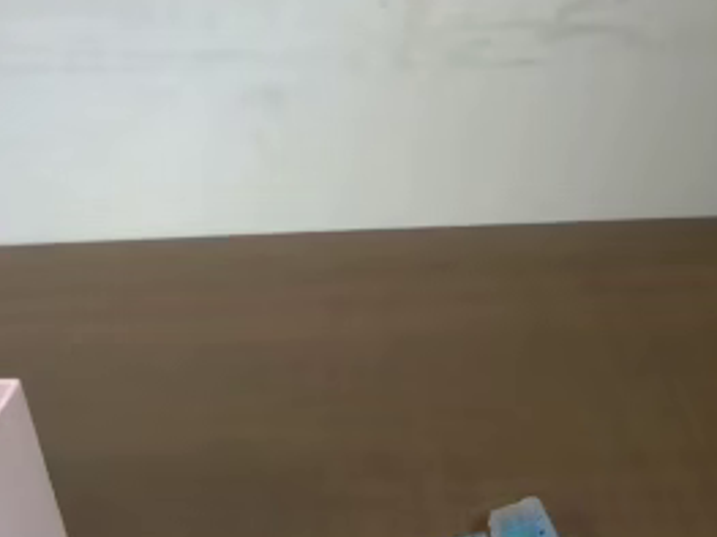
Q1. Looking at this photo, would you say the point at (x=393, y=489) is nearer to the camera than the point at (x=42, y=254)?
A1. yes

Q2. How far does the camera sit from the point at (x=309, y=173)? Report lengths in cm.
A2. 62 cm

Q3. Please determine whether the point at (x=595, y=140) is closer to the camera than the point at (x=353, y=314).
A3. no

